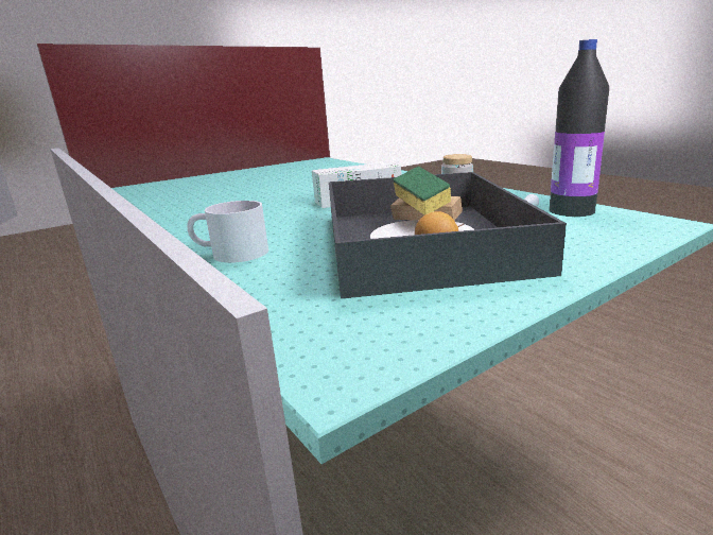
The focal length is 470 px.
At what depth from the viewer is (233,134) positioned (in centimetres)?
160.2

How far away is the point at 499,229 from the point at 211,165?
4.028ft

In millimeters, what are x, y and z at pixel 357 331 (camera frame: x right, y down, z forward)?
(1, 71, 523)

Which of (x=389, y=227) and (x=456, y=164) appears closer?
(x=389, y=227)

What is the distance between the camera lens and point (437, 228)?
640 millimetres

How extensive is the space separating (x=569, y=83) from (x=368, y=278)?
54.4cm

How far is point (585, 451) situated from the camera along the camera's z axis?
1.353 metres

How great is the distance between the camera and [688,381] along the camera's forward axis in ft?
5.265

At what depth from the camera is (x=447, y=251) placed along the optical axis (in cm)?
59.4

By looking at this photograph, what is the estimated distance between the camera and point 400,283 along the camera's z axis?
60.5 cm

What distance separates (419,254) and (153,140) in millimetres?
1177

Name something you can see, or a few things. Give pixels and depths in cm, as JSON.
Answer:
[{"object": "sponge", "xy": [422, 190], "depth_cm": 79.9}, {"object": "mug", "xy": [233, 230], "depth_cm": 74.7}, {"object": "bottle", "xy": [579, 135], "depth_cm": 82.1}]

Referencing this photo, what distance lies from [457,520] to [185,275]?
110.1 cm

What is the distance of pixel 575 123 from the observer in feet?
2.685

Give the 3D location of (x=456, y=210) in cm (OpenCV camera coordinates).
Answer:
(17.8, -10.1, 82.4)

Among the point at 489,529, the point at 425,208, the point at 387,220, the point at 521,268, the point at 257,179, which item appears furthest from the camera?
the point at 257,179

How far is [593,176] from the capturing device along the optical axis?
84.8cm

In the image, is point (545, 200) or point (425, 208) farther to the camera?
point (545, 200)
